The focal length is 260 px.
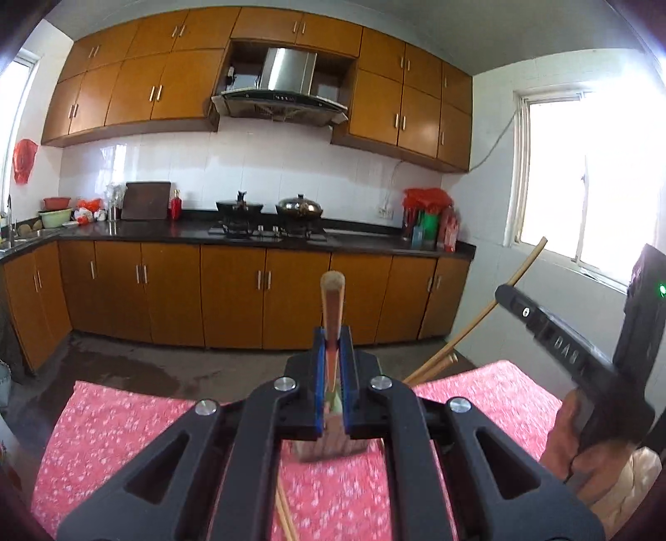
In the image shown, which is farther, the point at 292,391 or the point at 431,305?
the point at 431,305

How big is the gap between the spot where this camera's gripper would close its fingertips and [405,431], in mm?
77

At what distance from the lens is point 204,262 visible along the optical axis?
4.283ft

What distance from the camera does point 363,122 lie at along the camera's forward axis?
4.945 ft

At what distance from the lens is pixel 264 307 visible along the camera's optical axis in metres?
1.491

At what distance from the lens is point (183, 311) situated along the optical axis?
1.346m

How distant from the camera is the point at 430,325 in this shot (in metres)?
1.919

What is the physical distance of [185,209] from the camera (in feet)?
5.487

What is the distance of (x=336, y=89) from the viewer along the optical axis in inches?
67.28

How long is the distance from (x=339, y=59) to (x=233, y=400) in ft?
7.523

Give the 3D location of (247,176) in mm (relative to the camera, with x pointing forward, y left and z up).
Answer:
(1748, 627, 712)

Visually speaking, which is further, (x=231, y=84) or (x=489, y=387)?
(x=231, y=84)

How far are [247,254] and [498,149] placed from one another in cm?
196.8

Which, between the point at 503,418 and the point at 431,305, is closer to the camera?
the point at 503,418

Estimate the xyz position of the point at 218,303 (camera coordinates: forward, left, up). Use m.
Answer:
(1.400, 0.664, -0.186)

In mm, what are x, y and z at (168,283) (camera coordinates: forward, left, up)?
(1272, 945, -65)

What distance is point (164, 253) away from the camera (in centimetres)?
121.7

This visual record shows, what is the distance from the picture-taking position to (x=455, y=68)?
151.8 centimetres

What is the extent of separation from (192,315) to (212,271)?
1.040 ft

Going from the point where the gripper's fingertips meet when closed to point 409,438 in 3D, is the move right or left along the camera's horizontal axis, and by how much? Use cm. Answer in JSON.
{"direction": "right", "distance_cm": 2.0}

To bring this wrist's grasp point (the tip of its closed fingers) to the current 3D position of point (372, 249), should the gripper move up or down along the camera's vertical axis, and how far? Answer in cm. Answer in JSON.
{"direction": "up", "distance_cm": 17.8}

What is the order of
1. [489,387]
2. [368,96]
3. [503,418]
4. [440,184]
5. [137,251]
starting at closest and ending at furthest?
[503,418], [489,387], [137,251], [368,96], [440,184]

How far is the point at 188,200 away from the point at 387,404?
201.9 centimetres

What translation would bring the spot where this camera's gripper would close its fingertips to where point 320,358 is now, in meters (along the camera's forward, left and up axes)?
(-0.034, 0.004, 0.001)

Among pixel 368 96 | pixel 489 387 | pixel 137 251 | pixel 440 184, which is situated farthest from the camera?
pixel 440 184

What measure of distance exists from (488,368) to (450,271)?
124.9 centimetres

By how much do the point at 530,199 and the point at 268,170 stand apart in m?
2.001
